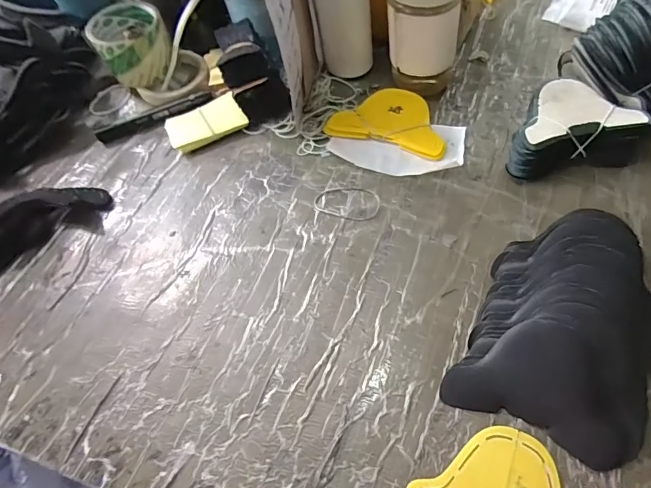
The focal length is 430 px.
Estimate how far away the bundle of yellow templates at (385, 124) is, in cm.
52.0
